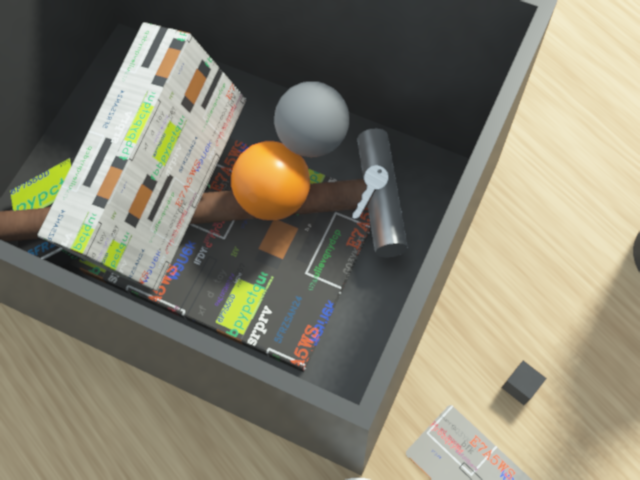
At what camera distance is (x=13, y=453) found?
24.91 inches

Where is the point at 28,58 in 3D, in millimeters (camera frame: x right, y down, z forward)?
(-246, -153, 674)

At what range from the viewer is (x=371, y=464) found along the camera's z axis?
0.62m

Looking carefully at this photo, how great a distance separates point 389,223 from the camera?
647 mm

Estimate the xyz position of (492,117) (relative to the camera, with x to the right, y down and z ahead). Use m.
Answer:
(0.104, -0.074, 0.482)

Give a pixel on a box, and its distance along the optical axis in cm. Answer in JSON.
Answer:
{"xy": [146, 158], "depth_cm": 55.2}

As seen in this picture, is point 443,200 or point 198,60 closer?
point 198,60

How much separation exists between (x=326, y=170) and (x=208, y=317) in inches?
6.72

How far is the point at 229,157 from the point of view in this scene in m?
0.71

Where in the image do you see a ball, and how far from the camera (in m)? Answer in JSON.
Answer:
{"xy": [311, 119], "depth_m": 0.581}

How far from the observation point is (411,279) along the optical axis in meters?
0.67

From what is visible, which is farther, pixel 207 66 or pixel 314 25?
pixel 314 25

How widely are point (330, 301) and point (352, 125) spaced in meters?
0.17

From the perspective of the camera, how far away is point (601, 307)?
662 millimetres

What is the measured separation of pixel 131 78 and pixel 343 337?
10.39 inches

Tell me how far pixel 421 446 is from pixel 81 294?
0.30m

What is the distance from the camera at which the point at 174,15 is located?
0.72 metres

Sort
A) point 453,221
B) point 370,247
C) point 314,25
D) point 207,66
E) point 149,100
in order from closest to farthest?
point 453,221, point 149,100, point 207,66, point 314,25, point 370,247

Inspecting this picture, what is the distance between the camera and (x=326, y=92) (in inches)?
23.20
